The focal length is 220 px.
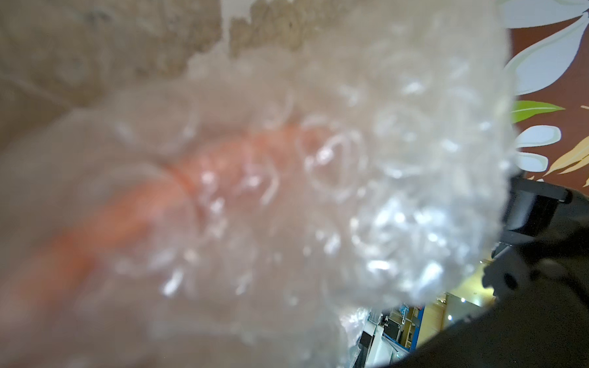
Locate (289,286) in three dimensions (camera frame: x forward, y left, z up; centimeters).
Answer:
(5.9, 0.1, -2.5)

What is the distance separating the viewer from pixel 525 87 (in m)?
0.412

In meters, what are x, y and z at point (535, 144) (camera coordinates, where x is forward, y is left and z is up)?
(0.476, -0.517, 0.079)

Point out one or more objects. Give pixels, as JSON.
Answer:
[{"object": "bubble wrap", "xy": [354, 156]}]

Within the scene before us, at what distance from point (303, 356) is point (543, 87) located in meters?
0.603

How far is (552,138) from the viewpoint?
460mm

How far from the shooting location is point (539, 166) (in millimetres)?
499

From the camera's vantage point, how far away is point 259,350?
5.6 centimetres

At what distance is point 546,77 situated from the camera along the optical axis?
39.3 cm

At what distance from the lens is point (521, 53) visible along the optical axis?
38.5cm

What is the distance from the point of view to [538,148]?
48.0cm

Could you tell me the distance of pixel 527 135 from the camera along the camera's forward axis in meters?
0.469
